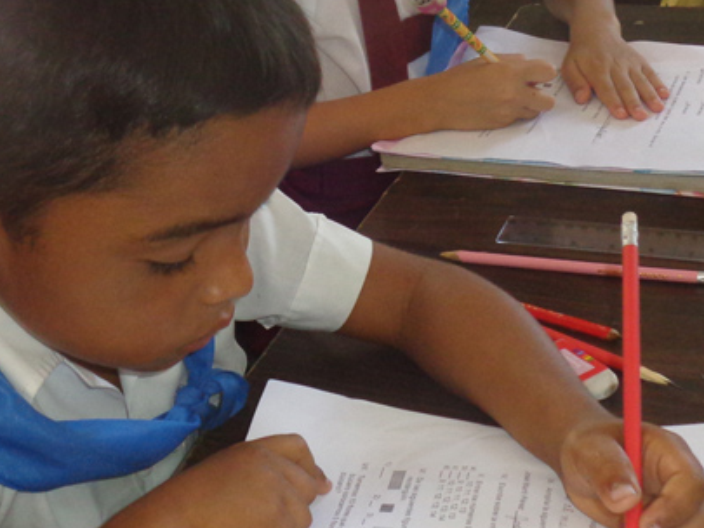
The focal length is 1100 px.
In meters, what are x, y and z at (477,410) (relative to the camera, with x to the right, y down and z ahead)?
(0.09, 0.11, 0.80)

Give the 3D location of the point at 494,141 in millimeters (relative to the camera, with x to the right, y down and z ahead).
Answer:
(143, -123, 1105)

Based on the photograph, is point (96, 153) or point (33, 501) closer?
point (96, 153)

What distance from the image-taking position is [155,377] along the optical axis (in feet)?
2.88

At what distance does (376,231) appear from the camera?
102 centimetres

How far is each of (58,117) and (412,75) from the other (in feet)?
3.00

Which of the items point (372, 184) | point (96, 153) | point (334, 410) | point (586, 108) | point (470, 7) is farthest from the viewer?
point (470, 7)

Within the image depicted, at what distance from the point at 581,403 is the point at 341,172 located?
73 centimetres

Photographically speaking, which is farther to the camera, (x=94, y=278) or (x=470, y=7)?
(x=470, y=7)

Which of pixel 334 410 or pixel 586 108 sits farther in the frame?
pixel 586 108

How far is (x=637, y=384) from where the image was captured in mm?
691

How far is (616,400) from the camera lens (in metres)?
0.79

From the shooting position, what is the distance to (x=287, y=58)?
2.21 ft

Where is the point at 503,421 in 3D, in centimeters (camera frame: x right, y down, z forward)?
(10, 11, 76)

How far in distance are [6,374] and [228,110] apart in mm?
270

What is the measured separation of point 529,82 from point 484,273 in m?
0.32

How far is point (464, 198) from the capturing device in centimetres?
105

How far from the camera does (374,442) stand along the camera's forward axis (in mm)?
761

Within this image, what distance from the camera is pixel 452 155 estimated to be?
1087 mm

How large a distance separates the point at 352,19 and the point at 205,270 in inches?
29.8

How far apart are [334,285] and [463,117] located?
12.0 inches

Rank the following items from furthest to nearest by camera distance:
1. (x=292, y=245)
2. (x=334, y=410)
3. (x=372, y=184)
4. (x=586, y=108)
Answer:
(x=372, y=184) → (x=586, y=108) → (x=292, y=245) → (x=334, y=410)

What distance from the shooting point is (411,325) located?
88 centimetres
